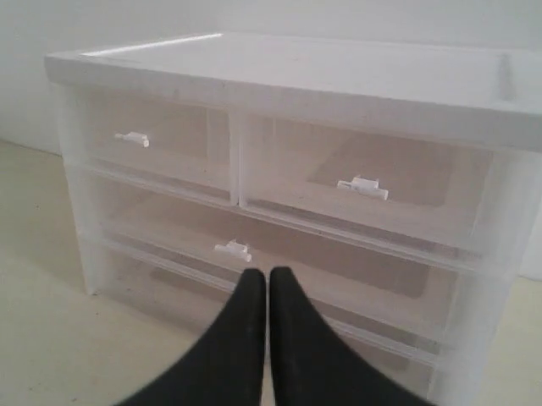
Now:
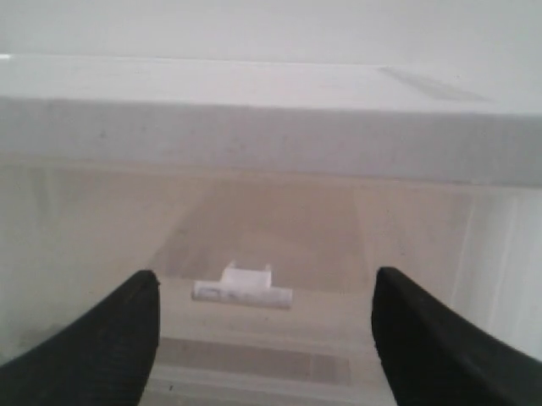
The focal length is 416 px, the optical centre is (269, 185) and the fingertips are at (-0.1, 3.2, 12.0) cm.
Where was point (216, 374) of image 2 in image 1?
[343, 232]
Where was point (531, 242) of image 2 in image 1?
[528, 180]
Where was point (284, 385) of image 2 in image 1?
[377, 242]
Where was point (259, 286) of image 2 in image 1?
[371, 186]
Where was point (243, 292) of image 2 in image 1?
[362, 187]
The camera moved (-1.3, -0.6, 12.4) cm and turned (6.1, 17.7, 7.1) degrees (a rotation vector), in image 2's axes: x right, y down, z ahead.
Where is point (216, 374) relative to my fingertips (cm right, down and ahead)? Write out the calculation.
In image 1: (343, 232)
Lens distortion: small
Without the rotation = (343, 232) rotated by (-6.1, -17.7, -7.1) degrees = (222, 276)
Shift in y = 276 − 374 = -98 px
Pixels from centre = 276 − 185 = 91 px
Depth = (focal length × move down − pixels from centre × move ahead) ÷ shift = (416 × (-0.6) − 91 × 12.4) ÷ (-98) = (-249.6 − 1128.4) ÷ (-98) = -1378 ÷ (-98) = 14.1 cm
Right of the camera = (x − centre x) × depth ÷ focal length = (216 − 269) × 14.1 ÷ 416 = -1.8 cm
Down from the camera = (y − centre y) × depth ÷ focal length = (374 − 185) × 14.1 ÷ 416 = 6.4 cm
From the fingertips = (right, down, depth) − fingertips = (-1.8, 6.4, 14.1) − (-0.1, 3.2, 12.0) = (-1.7, 3.2, 2.1) cm
Would closing now pinch that exact spot? no
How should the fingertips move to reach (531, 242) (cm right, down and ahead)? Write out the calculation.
In image 1: (528, 180)
Lens distortion: small
Without the rotation = (528, 180) rotated by (-6.1, -17.7, -7.1) degrees = (375, 202)
Shift in x = 375 − 531 = -156 px
Pixels from centre = 375 − 269 = 106 px
Depth = (focal length × move right − pixels from centre × move ahead) ÷ shift = (416 × (-1.3) − 106 × 12.4) ÷ (-156) = (-540.8 − 1314.4) ÷ (-156) = -1855.2 ÷ (-156) = 11.9 cm
Right of the camera = (x − centre x) × depth ÷ focal length = (531 − 269) × 11.9 ÷ 416 = 7.5 cm
Down from the camera = (y − centre y) × depth ÷ focal length = (242 − 185) × 11.9 ÷ 416 = 1.6 cm
From the fingertips = (right, down, depth) − fingertips = (7.5, 1.6, 11.9) − (-0.1, 3.2, 12.0) = (7.6, -1.6, -0.1) cm
Would closing now pinch that exact spot? no
